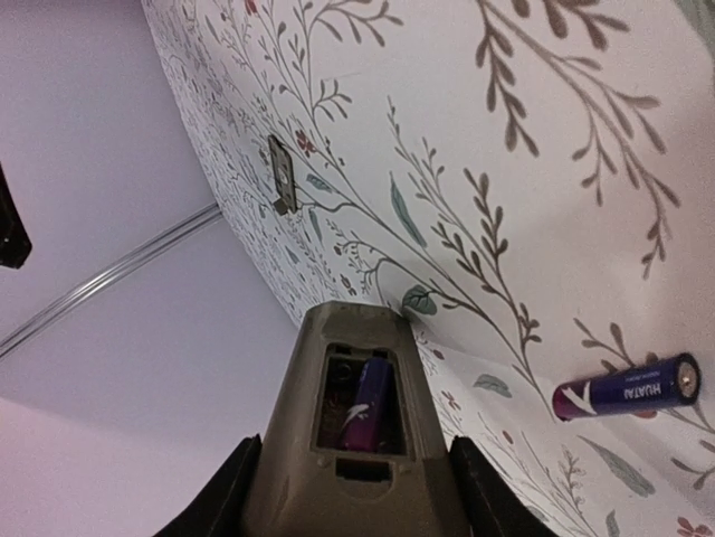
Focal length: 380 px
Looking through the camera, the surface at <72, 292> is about 74.6 centimetres away.
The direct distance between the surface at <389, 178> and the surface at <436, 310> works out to 5.5 centimetres.
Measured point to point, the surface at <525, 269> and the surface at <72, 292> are 97.9 centimetres apart.
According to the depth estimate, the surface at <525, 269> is 8.7 centimetres from the camera.
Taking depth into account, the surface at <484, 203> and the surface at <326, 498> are 7.5 centimetres apart.
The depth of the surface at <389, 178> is 12.2 centimetres.
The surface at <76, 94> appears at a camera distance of 49.6 centimetres.
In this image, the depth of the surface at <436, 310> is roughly 14.5 centimetres.
